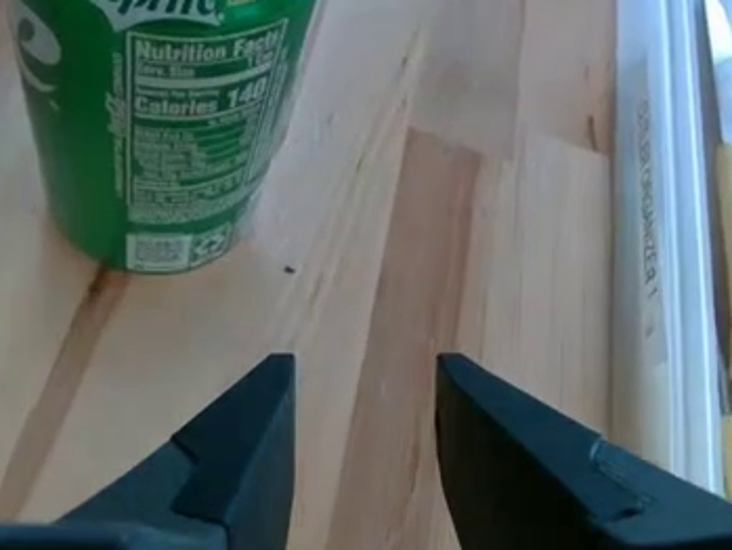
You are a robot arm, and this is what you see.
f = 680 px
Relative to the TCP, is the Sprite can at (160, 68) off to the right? No
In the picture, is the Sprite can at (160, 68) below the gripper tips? No
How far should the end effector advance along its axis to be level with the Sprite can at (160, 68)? Roughly 33 millimeters
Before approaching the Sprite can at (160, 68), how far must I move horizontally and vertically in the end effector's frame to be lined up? Left: 37 millimeters and up: 46 millimeters
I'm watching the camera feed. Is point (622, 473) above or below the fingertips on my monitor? Below
